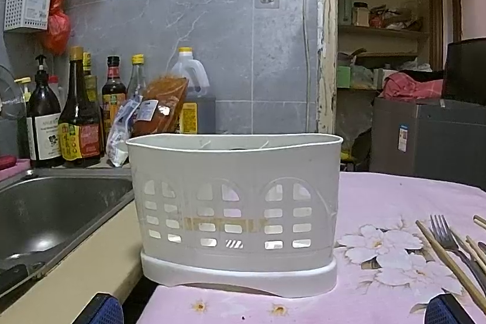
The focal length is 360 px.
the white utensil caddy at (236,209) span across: 7.0 inches
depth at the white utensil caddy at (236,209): 11.0 inches
